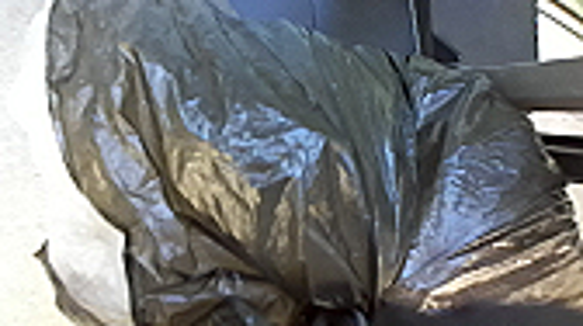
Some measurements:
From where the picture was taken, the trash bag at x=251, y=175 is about 12 centimetres away.
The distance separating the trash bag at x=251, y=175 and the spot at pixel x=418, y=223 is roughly 6 centimetres.
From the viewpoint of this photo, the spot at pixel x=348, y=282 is 11 centimetres away.
